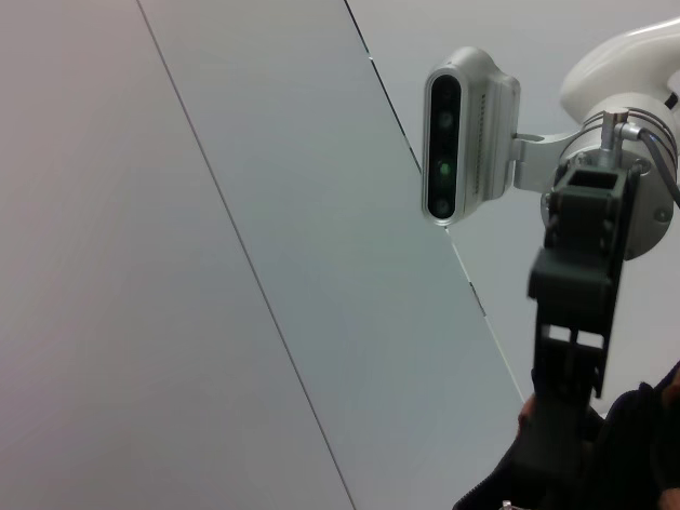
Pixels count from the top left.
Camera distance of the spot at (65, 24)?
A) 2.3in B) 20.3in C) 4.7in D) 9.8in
B

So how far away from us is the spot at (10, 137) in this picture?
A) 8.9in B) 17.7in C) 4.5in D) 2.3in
B

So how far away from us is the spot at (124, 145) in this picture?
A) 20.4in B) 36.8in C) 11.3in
A

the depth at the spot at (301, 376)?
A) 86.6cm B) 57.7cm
B

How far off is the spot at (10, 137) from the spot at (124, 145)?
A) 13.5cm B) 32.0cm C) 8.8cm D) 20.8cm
C

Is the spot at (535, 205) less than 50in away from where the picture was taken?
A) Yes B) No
A

